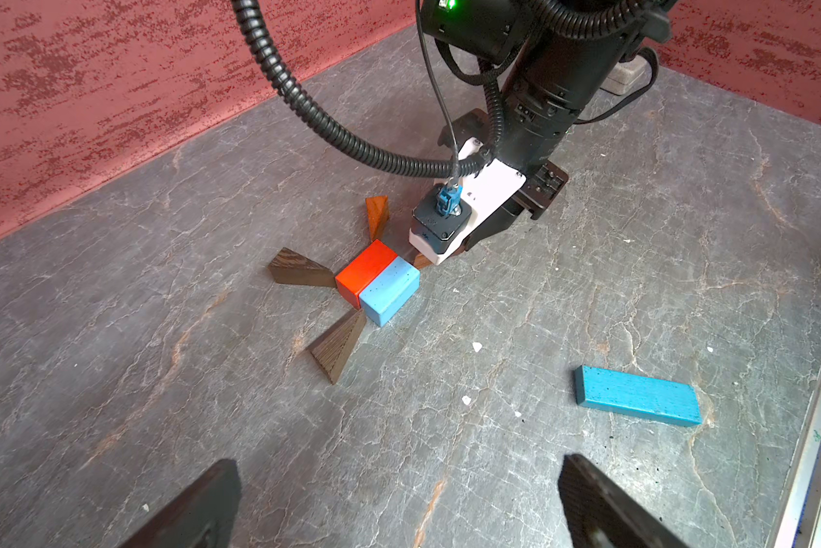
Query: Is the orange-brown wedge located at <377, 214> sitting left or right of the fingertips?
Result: Left, judging by the image.
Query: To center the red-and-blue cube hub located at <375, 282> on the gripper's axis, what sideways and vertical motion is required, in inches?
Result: The gripper should go 0.9 in left and 1.9 in down.
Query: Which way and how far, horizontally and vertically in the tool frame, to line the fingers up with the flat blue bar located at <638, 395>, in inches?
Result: The sideways and vertical offset from the gripper's axis to the flat blue bar located at <638, 395> is 7.7 in right and 4.3 in down.
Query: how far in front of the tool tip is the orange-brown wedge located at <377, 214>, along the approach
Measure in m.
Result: 0.287 m forward.
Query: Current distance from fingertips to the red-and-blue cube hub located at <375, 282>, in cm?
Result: 22.3 cm.
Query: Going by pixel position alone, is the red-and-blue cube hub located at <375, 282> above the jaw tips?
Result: Yes.
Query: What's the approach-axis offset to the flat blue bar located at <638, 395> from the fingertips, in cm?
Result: I'd say 14.1 cm.
